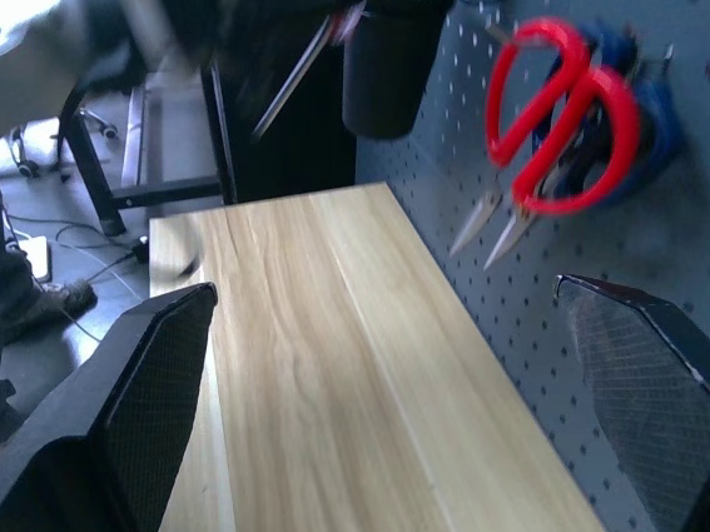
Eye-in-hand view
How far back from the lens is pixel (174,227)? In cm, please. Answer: 54.8 centimeters
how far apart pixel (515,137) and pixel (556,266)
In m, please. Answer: 0.111 meters
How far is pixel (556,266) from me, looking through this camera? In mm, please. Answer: 326 millimeters
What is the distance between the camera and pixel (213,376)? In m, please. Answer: 0.408 meters
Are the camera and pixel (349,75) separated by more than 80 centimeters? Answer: No
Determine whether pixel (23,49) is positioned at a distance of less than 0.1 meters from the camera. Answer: No
